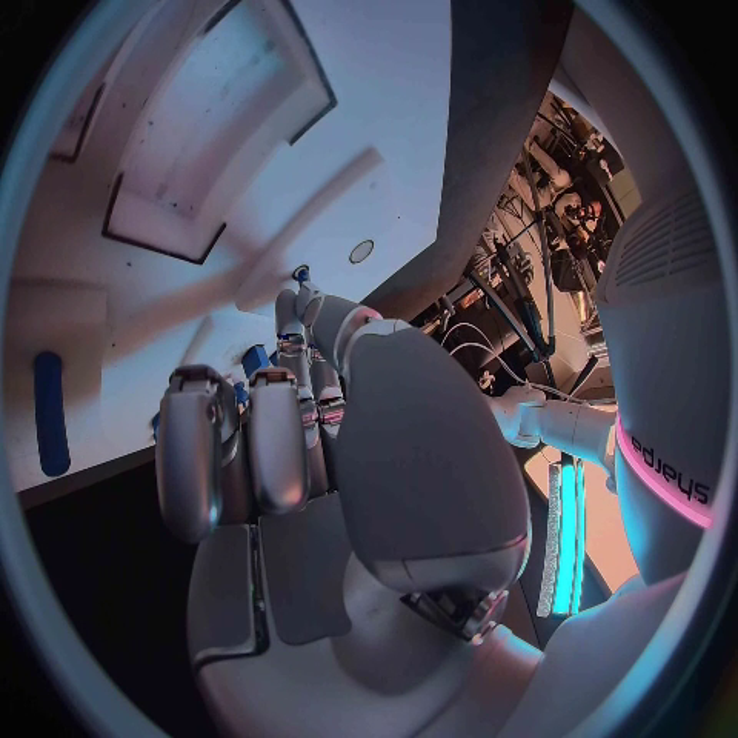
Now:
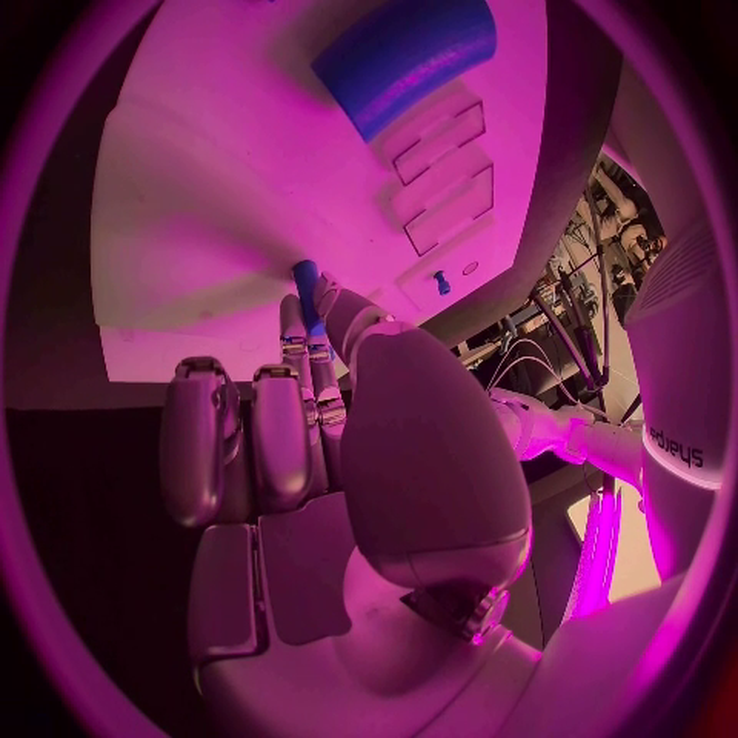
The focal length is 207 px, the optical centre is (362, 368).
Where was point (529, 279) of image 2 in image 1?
[461, 255]
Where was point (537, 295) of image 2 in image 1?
[472, 271]
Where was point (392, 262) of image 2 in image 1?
[203, 279]
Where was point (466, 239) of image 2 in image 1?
[335, 204]
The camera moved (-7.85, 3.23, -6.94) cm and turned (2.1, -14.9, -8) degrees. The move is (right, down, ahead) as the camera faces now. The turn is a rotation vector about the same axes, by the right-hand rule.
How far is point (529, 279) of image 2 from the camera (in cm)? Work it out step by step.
In image 1: (461, 255)
Lens distortion: too large to triangulate
Depth: about 36.4 cm
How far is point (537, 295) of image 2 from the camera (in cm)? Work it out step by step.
In image 1: (472, 271)
Lens distortion: too large to triangulate
Depth: about 51.8 cm
